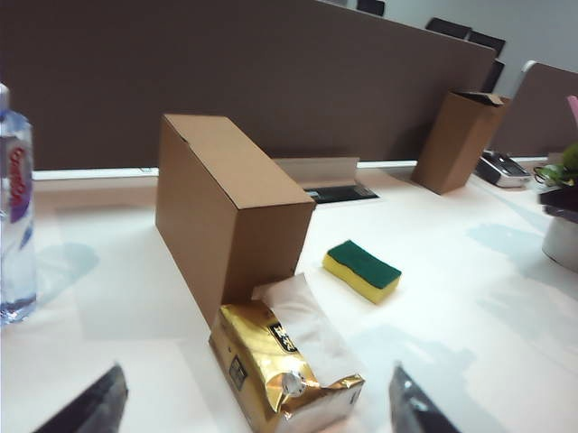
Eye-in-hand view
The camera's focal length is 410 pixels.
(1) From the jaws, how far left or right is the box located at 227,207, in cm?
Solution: left by 6.1 centimetres
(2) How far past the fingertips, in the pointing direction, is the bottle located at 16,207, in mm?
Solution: about 246 millimetres
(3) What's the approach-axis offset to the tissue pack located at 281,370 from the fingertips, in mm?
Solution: about 193 millimetres
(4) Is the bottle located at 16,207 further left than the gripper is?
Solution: yes
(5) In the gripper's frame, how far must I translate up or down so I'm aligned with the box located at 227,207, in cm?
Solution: down by 10.4 centimetres
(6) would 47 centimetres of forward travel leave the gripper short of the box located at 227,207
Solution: no
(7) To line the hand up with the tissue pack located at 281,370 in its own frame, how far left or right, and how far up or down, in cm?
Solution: left by 0.7 centimetres, then down by 22.1 centimetres
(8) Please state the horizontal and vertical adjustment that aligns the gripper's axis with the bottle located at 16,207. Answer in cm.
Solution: left by 23.3 centimetres, then down by 8.4 centimetres
